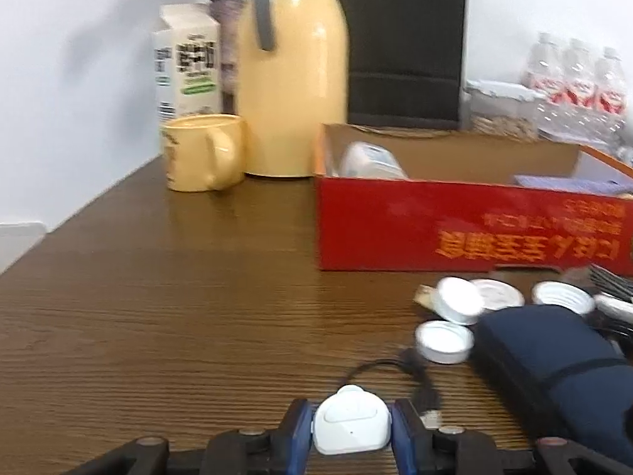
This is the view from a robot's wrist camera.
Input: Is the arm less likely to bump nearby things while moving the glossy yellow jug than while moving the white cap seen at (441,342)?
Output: no
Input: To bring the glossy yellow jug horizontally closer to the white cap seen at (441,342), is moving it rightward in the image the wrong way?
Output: no
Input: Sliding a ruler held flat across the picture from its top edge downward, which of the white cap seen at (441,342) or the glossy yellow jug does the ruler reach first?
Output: the glossy yellow jug
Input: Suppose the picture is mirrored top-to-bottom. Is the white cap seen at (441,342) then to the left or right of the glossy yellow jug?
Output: right
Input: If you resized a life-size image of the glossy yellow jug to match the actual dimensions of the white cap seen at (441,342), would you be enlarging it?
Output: no
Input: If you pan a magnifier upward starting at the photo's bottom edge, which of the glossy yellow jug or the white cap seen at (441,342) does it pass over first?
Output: the white cap
